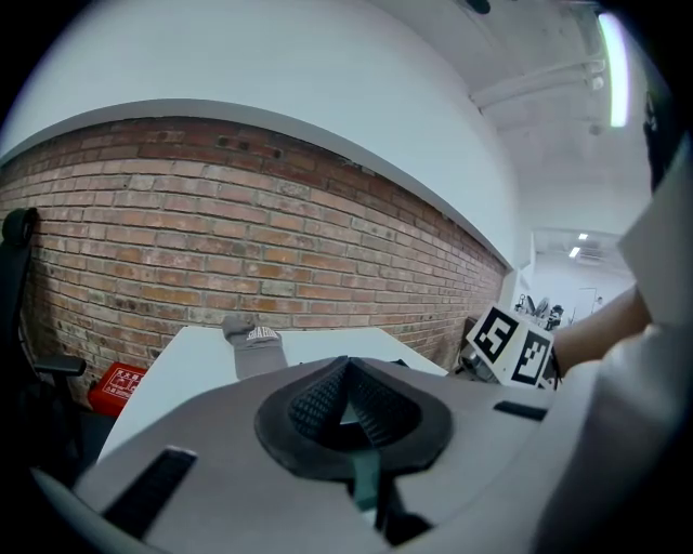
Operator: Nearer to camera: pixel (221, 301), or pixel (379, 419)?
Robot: pixel (379, 419)
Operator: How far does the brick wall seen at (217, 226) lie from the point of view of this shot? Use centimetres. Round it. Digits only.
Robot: 42
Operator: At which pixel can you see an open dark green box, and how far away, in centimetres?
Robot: Not visible.
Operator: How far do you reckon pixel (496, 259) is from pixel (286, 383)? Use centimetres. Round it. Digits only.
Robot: 238
